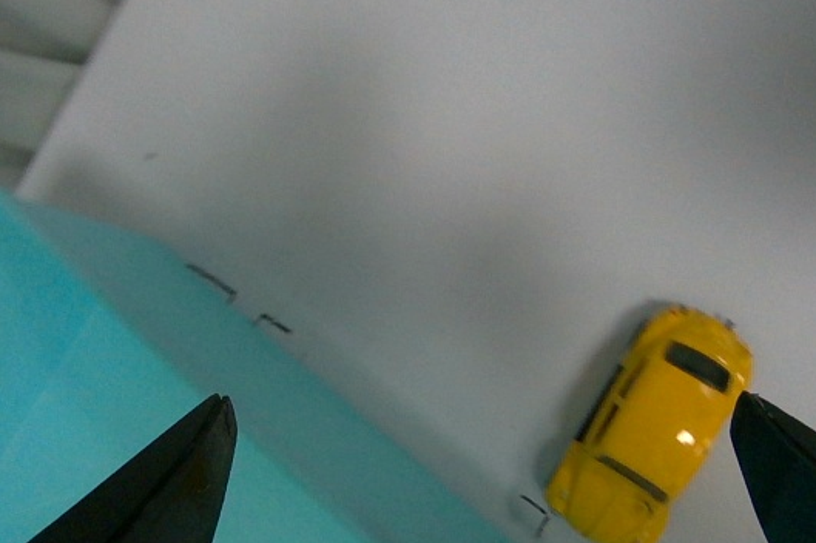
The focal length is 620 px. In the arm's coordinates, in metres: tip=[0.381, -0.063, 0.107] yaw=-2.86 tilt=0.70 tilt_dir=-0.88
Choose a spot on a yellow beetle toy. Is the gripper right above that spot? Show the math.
Yellow beetle toy: at (654, 429)
Spot straight below the gripper: (560, 364)
Error right in the picture ≈ 0.038 m
Error up in the picture ≈ -0.020 m
Picture right, in the arm's axes = (cos(yaw), sin(yaw)) = (cos(-2.86), sin(-2.86)) = (-0.961, -0.278)
Picture up, in the arm's axes = (-sin(yaw), cos(yaw)) = (0.278, -0.961)
Move = error right × picture right + error up × picture up = 0.038 × (-0.961, -0.278) + (-0.020) × (0.278, -0.961) = (-0.042, 0.009) m
New position = tip + move = (0.381, -0.063) + (-0.042, 0.009) = (0.339, -0.054) m
Length of the move = √((-0.042)² + 0.009²) = 0.043 m
Lined up (within 0.02 m)? 0.043 ≥ 0.02, so no
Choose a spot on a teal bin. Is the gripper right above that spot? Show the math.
Teal bin: at (64, 400)
Spot straight below the gripper: (560, 364)
Error right in the picture ≈ -0.284 m
Error up in the picture ≈ -0.031 m
Picture right, in the arm's axes = (cos(yaw), sin(yaw)) = (cos(-2.86), sin(-2.86)) = (-0.961, -0.278)
Picture up, in the arm's axes = (-sin(yaw), cos(yaw)) = (0.278, -0.961)
Move = error right × picture right + error up × picture up = -0.284 × (-0.961, -0.278) + (-0.031) × (0.278, -0.961) = (0.264, 0.109) m
New position = tip + move = (0.381, -0.063) + (0.264, 0.109) = (0.645, 0.046) m
Length of the move = √(0.264² + 0.109²) = 0.286 m
Lined up (within 0.02 m)? 0.286 ≥ 0.02, so no
